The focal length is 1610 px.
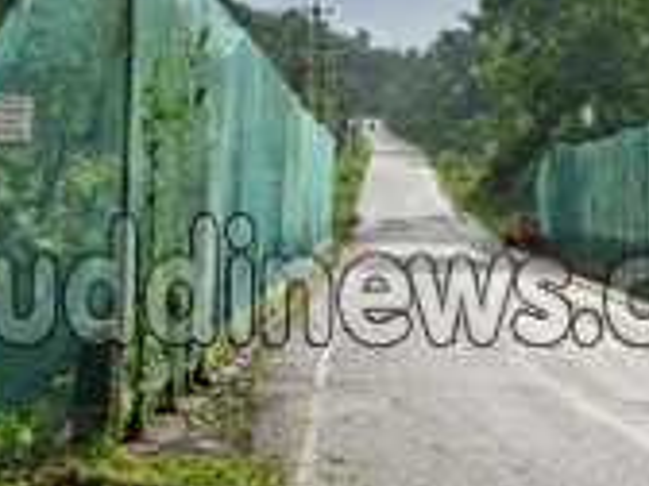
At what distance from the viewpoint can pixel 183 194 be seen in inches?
478

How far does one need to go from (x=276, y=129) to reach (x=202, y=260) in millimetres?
6582

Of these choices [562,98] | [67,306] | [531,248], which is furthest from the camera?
[562,98]

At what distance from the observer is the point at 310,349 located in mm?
17185

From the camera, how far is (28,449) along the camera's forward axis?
9557mm

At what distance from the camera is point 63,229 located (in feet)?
32.3

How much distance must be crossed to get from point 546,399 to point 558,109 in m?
51.4

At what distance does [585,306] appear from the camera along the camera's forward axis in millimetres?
24155

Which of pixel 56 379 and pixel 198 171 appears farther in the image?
pixel 198 171

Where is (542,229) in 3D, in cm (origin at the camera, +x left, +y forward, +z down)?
(-677, 4991, -43)

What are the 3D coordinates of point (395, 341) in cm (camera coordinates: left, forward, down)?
(-80, 1793, 109)

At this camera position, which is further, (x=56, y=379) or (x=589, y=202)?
(x=589, y=202)

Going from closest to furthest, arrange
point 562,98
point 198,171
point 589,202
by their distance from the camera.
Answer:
point 198,171 → point 589,202 → point 562,98

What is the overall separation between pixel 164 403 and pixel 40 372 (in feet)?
7.94

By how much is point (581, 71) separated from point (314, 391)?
161 feet

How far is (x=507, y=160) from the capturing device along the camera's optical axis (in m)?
73.6

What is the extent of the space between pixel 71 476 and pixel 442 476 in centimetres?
209

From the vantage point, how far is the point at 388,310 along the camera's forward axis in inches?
886

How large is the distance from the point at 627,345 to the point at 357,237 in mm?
34142

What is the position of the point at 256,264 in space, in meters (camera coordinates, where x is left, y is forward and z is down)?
(0.72, 18.24, 0.24)

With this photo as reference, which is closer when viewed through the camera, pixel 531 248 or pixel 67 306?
pixel 67 306

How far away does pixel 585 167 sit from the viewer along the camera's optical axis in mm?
37863

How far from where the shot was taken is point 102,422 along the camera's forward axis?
10192 mm
